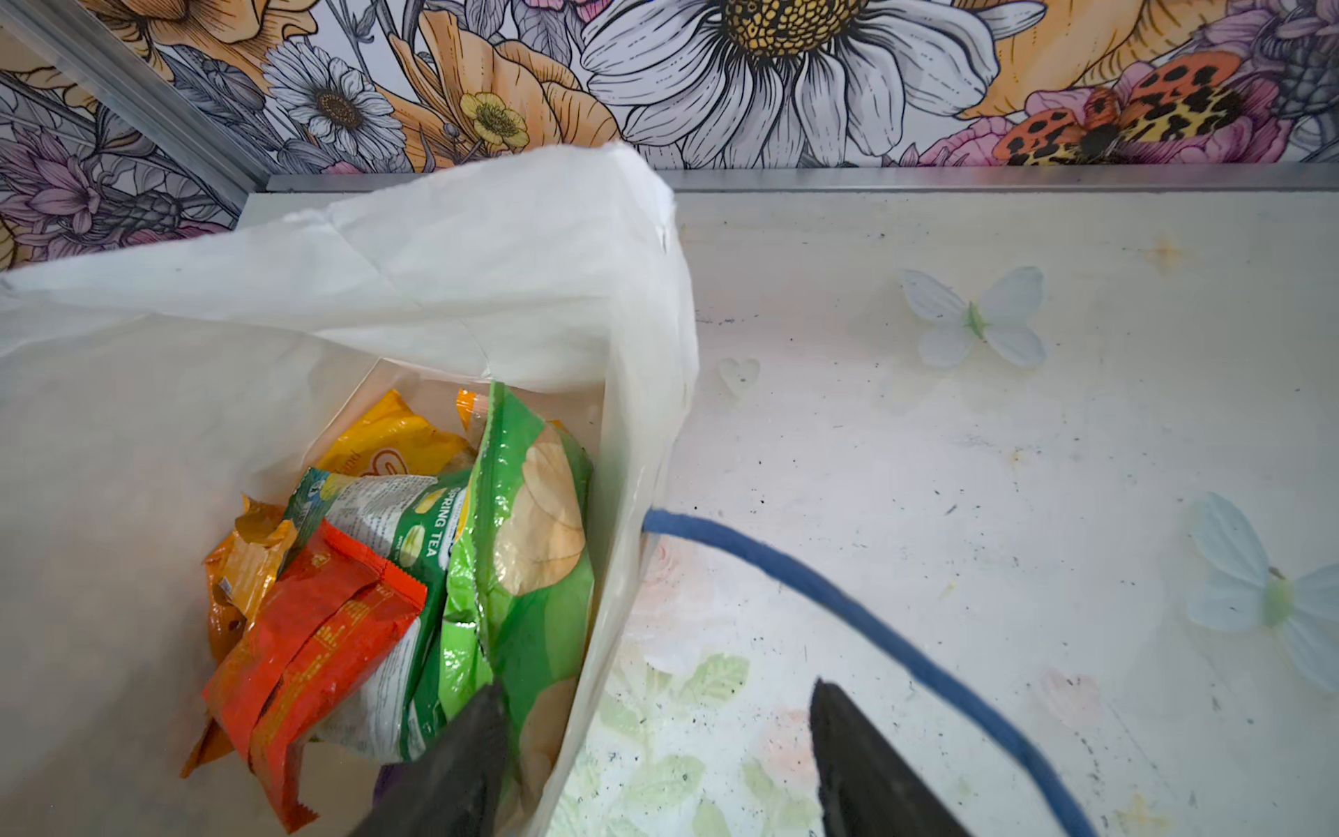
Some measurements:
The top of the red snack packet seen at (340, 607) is 193 millimeters above the tabletop.
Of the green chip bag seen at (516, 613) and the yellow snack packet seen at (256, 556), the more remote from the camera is the yellow snack packet.
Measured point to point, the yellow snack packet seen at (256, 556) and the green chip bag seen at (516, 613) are 155 millimeters apart.
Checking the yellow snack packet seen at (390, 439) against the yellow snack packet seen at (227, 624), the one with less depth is the yellow snack packet seen at (227, 624).
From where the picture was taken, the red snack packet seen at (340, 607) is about 199 millimeters away.
